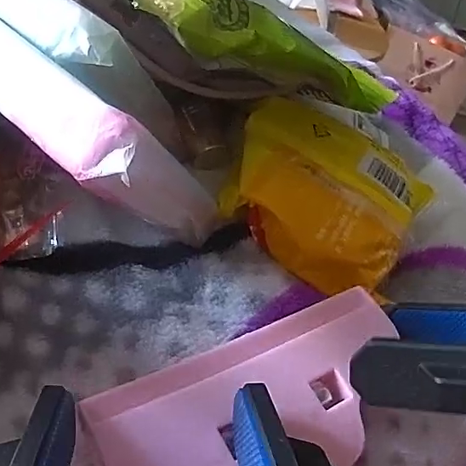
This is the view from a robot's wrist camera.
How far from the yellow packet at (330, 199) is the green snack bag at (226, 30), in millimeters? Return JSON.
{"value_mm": 69}
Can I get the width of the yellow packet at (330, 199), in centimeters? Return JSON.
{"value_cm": 6.8}
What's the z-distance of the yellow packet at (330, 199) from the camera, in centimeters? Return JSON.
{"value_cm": 17.9}
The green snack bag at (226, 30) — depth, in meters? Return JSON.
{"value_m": 0.156}
